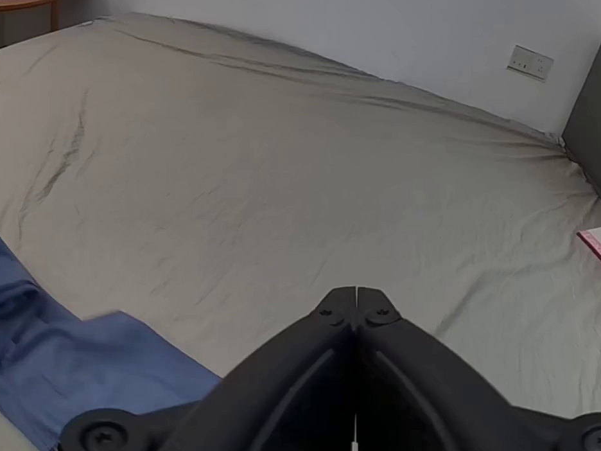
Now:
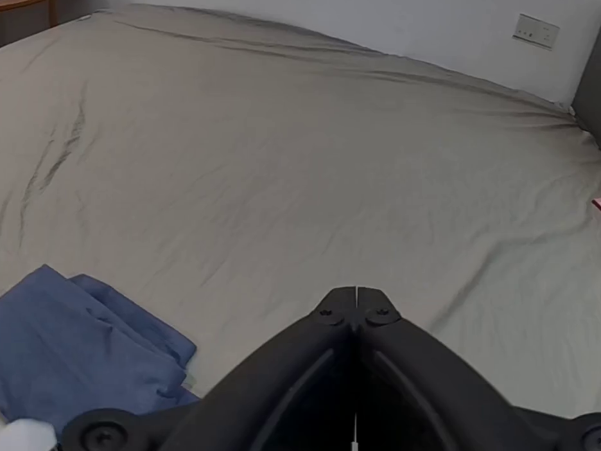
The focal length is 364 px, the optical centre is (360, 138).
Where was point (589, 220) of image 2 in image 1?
[573, 252]
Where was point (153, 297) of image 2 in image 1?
[150, 313]
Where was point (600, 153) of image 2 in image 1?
[587, 186]
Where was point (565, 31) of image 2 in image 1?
[559, 63]
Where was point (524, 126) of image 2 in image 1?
[513, 157]
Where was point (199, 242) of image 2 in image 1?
[195, 261]
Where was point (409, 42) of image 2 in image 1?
[405, 68]
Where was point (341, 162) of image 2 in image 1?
[335, 188]
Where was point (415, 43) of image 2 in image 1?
[411, 69]
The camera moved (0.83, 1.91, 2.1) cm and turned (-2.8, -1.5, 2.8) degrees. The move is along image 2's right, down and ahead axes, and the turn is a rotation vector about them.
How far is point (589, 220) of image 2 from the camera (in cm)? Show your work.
Same point in image 1: (573, 252)
Lens distortion: too large to triangulate
Depth by eye ≈ 67.3 cm
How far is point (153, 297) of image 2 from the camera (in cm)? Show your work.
Same point in image 1: (150, 313)
Lens distortion: too large to triangulate
Depth by eye ≈ 34.4 cm
